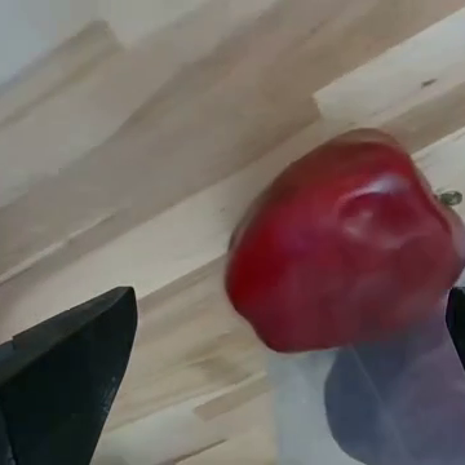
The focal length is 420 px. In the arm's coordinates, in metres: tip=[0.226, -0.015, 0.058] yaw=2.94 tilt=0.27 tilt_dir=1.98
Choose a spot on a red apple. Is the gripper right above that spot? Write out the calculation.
Red apple: pixel (344, 239)
Where the gripper would land: (279, 257)
Gap right in the picture ≈ 0.018 m
Gap up in the picture ≈ 0.008 m
Picture right, in the arm's axes = (cos(yaw), sin(yaw)) = (cos(2.94), sin(2.94)) = (-0.980, 0.200)
Picture up, in the arm's axes = (-sin(yaw), cos(yaw)) = (-0.200, -0.980)
Move = gap right × picture right + gap up × picture up = 0.018 × (-0.980, 0.200) + 0.008 × (-0.200, -0.980) = (-0.019, -0.004) m
Target = tip + move = (0.226, -0.015) + (-0.019, -0.004) = (0.207, -0.019) m
Length of the move = √((-0.019)² + (-0.004)²) = 0.019 m
Lined up (within 0.02 m)? 0.019 < 0.02, so yes
